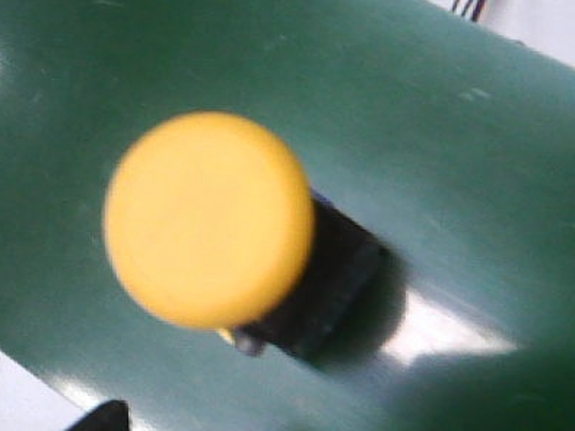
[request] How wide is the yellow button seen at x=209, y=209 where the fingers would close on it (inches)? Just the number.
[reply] 1.5
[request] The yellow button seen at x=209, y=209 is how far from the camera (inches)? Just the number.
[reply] 4.9
